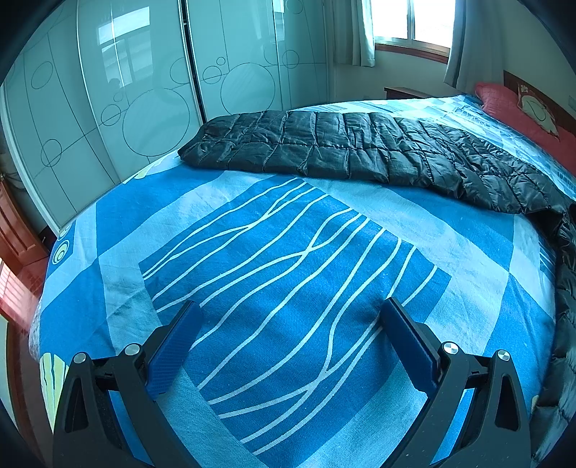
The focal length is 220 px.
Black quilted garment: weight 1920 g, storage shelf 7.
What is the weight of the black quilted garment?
1920 g
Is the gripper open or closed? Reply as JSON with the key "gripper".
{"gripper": "open"}
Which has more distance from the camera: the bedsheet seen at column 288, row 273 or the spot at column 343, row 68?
the spot at column 343, row 68
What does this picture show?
A bed with a blue and white patterned sheet has a black quilted garment spread across it, with a black gripper in the foreground, a wardrobe with circle designs on the left and a curtained window at the back.
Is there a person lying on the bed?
No, nobody is.
